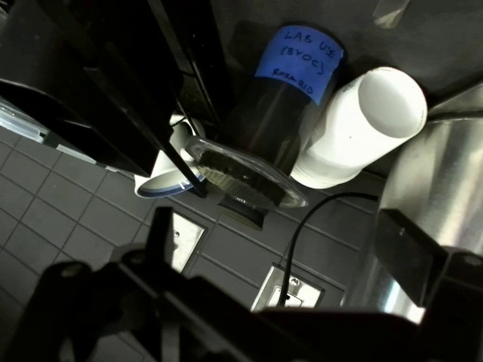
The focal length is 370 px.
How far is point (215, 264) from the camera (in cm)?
46.7
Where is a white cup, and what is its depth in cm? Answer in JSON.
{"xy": [376, 112], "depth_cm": 26.1}
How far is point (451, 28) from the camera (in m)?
0.218
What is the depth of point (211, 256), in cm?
47.2
